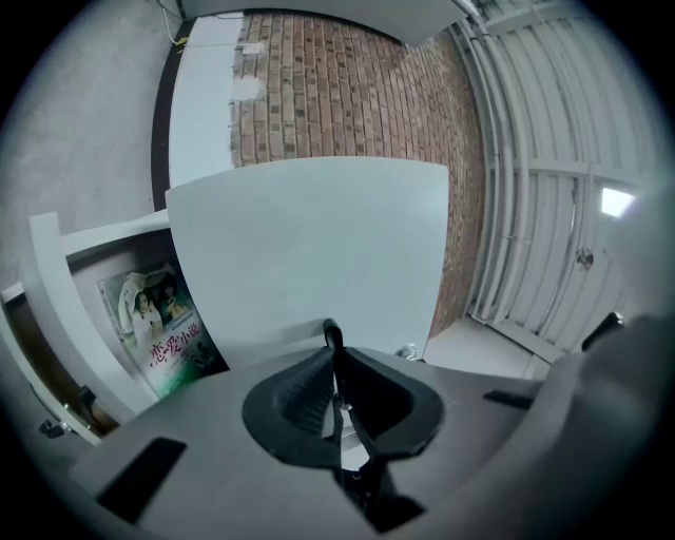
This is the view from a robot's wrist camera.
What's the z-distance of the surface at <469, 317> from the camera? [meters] 1.801 m.
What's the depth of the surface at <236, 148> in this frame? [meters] 0.523 m.
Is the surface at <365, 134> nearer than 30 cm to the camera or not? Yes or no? No.
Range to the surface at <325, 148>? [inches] 25.8 in.
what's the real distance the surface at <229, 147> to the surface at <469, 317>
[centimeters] 293.6 cm.
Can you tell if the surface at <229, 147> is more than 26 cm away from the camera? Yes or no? Yes.
